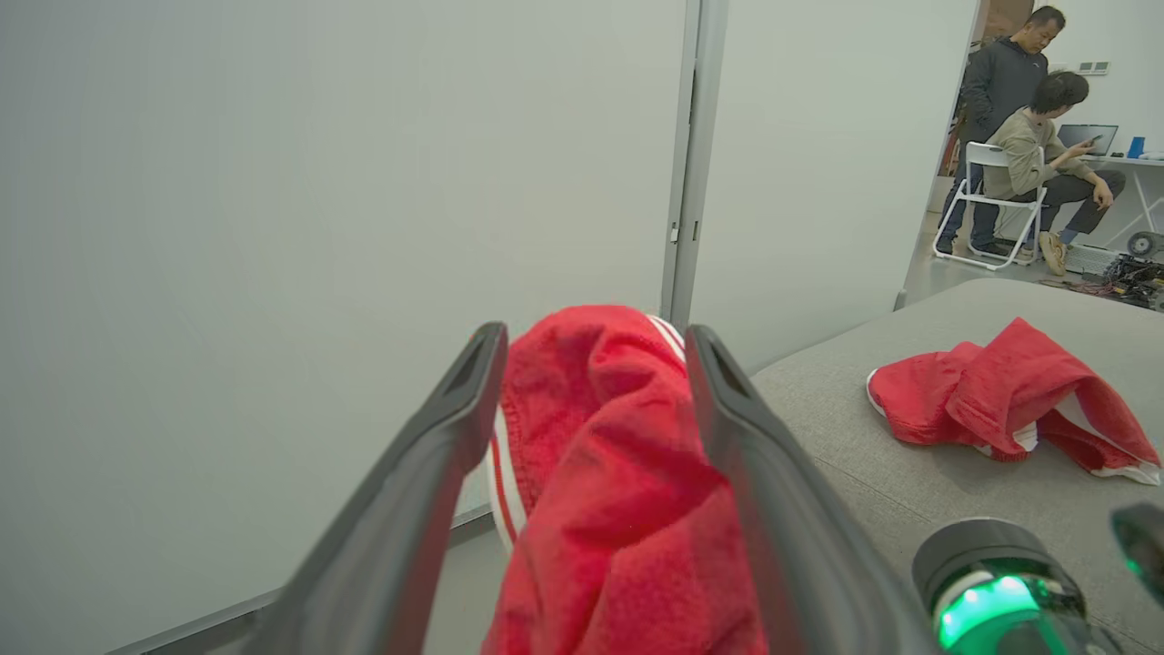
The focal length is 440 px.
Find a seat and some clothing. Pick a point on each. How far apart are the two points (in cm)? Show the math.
Seat: pixel (984, 153), depth ≈ 234.1 cm
Clothing: pixel (1020, 137), depth ≈ 217.3 cm
Difference across the image ≈ 6.0 cm
Depth difference = 234.1 - 217.3 = 16.8 cm
Distance = √(difference across the image² + depth difference²) = √(6.0² + 16.8²) = 17.8 cm
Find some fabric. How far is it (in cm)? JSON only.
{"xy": [911, 488], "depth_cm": 39.4}
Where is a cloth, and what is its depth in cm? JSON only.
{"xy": [1008, 394], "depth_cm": 35.0}
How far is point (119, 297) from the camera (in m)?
0.372
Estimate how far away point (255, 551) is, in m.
0.511
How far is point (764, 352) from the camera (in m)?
1.014
